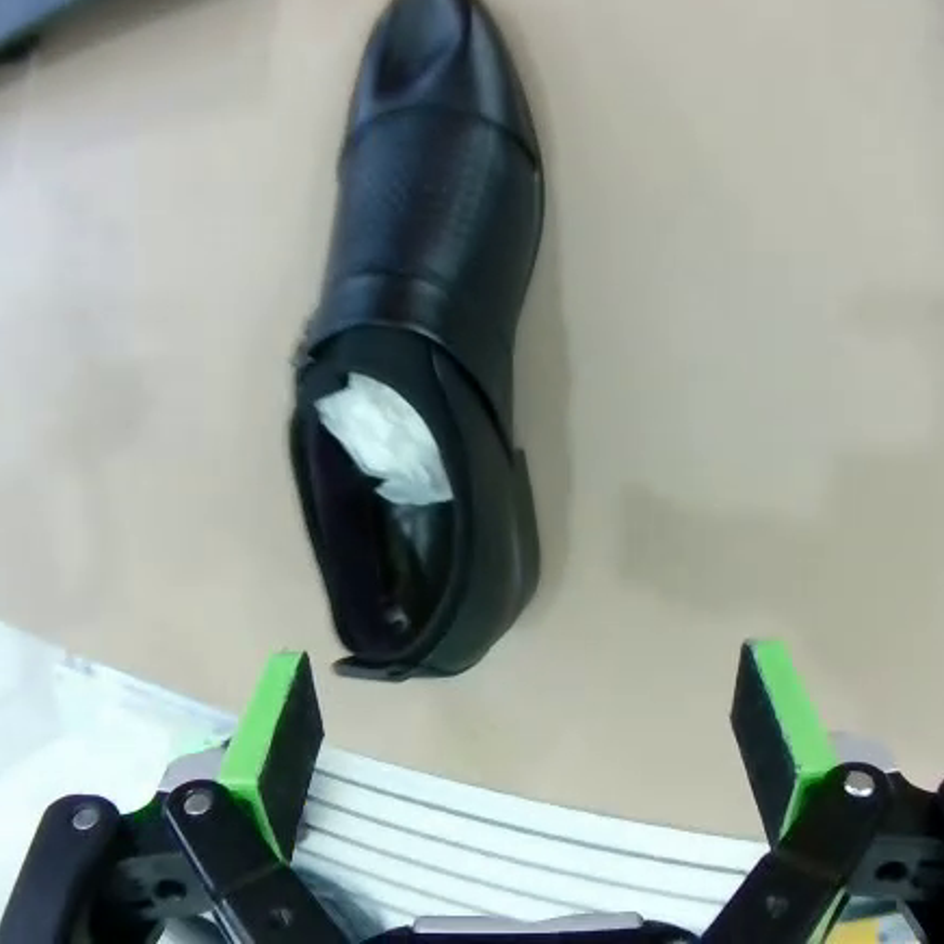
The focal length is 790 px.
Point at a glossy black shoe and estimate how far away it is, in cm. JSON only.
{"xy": [440, 176], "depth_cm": 26.6}
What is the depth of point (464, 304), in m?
0.26
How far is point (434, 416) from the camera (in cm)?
24.2
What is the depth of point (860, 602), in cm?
28.3
